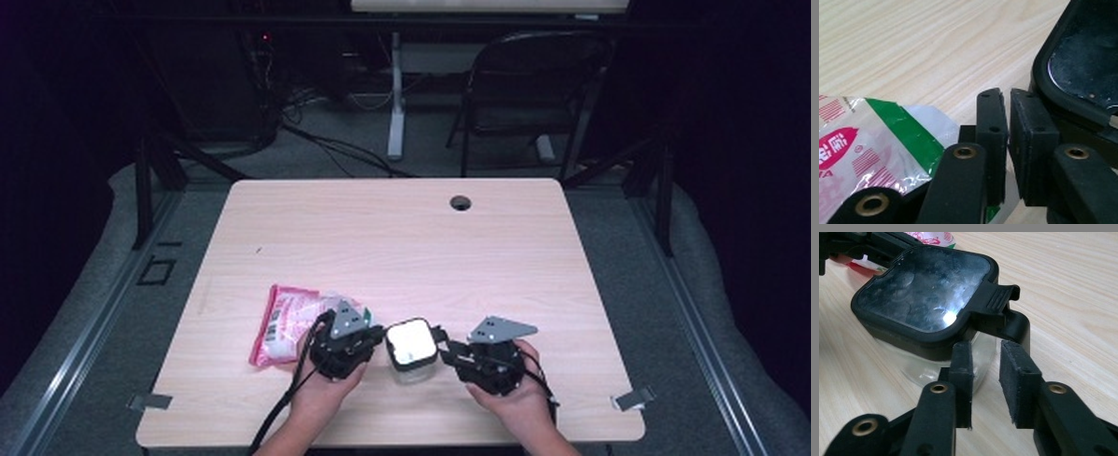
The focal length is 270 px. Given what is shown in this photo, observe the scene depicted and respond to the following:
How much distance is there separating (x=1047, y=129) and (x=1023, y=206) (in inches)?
3.68

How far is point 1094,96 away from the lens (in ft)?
0.296

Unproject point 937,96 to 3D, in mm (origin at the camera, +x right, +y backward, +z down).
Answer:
(-22, -197, -11)

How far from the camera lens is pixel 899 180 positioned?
4.19 inches

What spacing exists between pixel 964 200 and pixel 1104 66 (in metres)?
0.076

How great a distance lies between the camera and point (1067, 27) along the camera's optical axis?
111 mm

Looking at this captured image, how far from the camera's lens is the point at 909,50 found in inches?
8.74

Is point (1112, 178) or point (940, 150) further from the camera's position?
point (940, 150)

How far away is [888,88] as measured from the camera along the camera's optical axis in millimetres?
202

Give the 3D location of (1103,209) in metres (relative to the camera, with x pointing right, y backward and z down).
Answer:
(0.026, -0.050, 0.019)

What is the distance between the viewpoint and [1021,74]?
0.679 feet

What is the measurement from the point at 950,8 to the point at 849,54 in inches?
3.82

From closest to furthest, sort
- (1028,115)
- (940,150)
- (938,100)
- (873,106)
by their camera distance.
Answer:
(1028,115) < (940,150) < (873,106) < (938,100)

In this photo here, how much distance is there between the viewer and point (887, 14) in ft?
0.809

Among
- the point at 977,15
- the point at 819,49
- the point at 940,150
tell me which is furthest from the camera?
the point at 977,15

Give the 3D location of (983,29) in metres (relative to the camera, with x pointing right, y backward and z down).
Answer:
(0.013, -0.235, -0.071)

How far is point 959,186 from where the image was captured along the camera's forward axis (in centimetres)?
6.2

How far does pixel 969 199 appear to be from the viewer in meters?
0.057

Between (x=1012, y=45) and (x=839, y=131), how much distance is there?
149 mm

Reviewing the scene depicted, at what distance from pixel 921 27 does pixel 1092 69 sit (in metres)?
0.173

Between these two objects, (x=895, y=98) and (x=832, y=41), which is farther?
(x=832, y=41)

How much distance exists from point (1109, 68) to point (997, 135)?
0.054m

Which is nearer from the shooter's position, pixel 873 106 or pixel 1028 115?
pixel 1028 115
